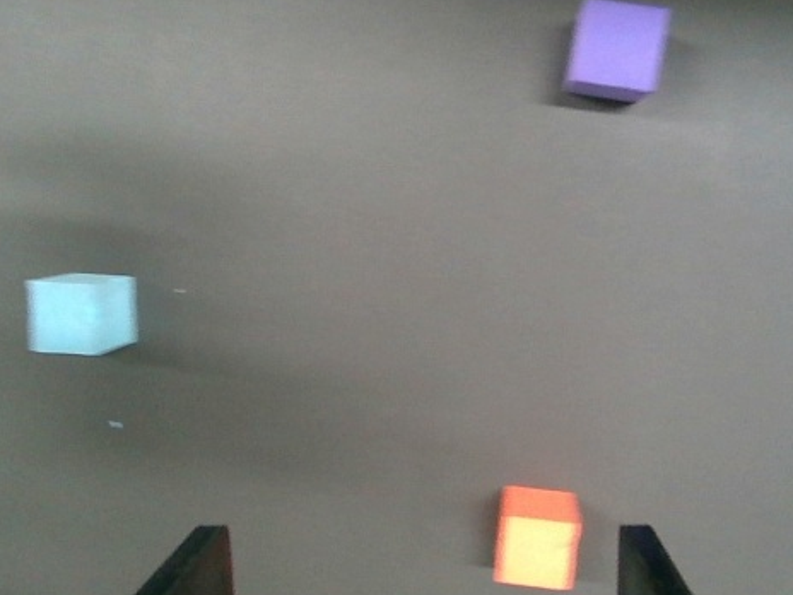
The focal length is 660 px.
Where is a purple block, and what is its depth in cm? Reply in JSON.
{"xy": [619, 38], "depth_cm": 49.0}
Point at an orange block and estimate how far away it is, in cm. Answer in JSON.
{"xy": [540, 518], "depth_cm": 56.6}
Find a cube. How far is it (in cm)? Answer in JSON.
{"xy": [81, 313], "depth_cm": 55.9}
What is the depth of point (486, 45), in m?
0.55
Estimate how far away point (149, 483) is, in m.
0.65
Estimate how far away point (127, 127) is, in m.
0.59
